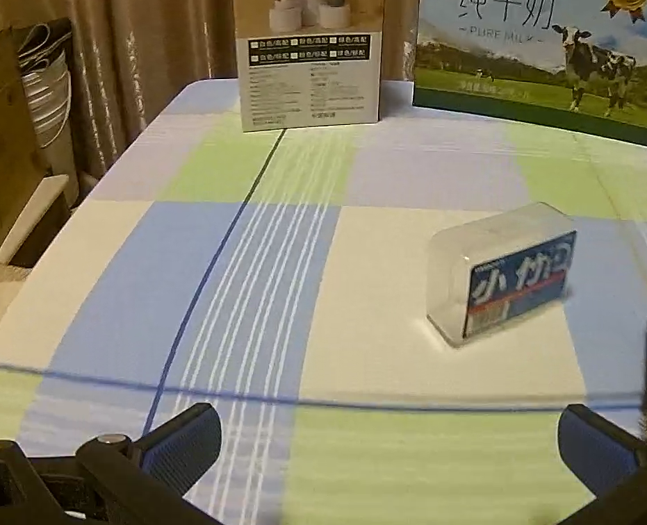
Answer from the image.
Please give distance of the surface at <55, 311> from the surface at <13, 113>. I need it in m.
0.977 metres
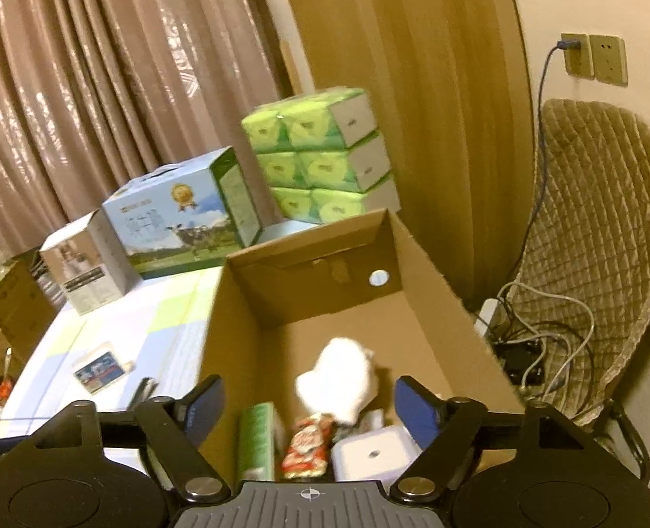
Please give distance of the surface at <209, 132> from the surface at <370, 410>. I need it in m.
1.367 metres
